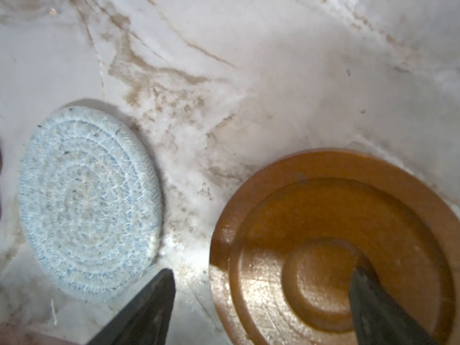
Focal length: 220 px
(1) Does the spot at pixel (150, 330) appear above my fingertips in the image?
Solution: no
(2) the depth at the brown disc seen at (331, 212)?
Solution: 9.2 centimetres
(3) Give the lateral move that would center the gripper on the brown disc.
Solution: 3.0 centimetres right
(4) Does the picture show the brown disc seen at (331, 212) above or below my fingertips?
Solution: above
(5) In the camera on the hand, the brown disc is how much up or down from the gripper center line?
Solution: 2.6 centimetres up
